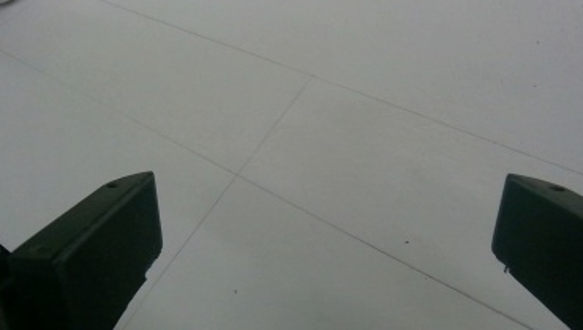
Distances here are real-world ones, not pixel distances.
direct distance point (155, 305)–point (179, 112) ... 0.13 m.
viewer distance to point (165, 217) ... 0.21 m.
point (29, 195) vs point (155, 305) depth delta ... 0.05 m.
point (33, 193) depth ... 0.23 m.
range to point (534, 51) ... 0.24 m.
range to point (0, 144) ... 0.25 m.
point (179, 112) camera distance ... 0.25 m.
